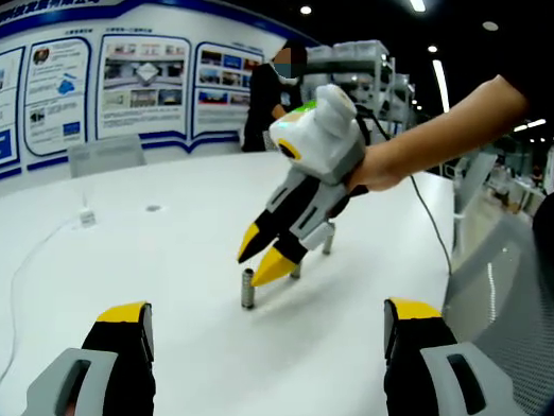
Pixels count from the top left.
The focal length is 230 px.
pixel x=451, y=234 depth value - 473mm
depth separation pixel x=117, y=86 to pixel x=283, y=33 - 1051mm
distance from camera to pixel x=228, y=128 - 2473mm
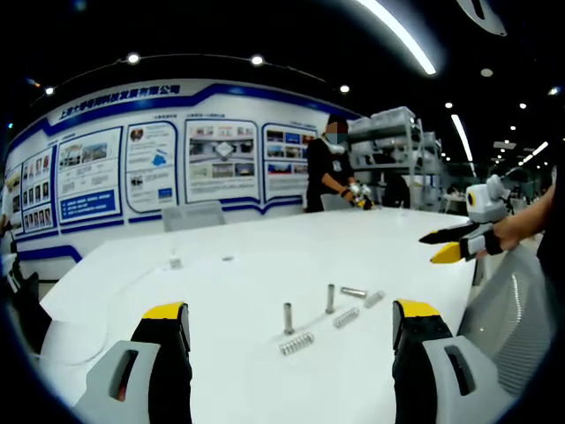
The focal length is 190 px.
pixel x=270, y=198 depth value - 2528mm
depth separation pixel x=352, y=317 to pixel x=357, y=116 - 2942mm
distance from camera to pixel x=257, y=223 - 1125mm
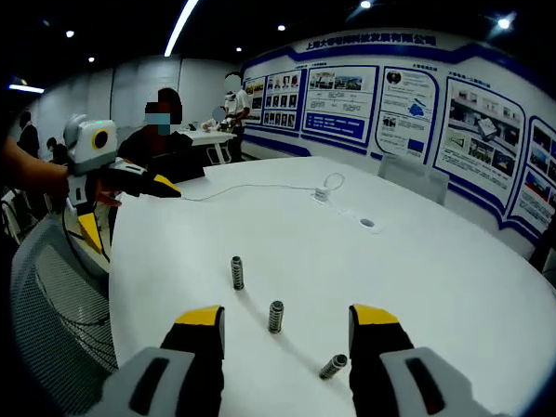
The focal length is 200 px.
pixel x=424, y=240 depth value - 431mm
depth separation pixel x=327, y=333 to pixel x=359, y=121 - 1887mm
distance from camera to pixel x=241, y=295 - 263mm
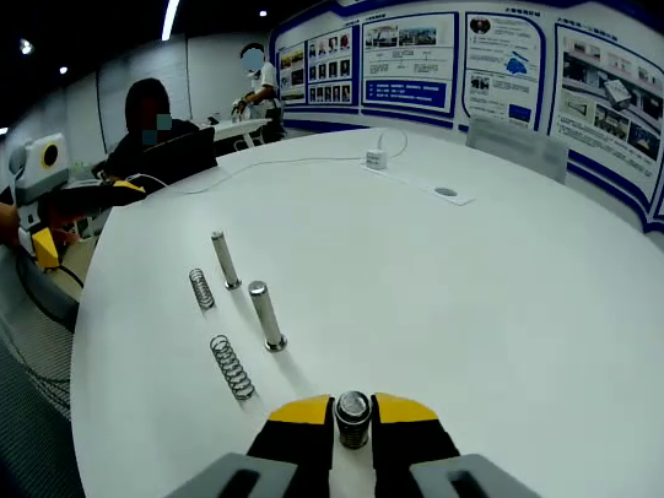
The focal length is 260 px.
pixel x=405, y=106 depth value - 2226mm
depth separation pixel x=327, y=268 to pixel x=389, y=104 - 2121mm
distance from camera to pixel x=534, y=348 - 152mm
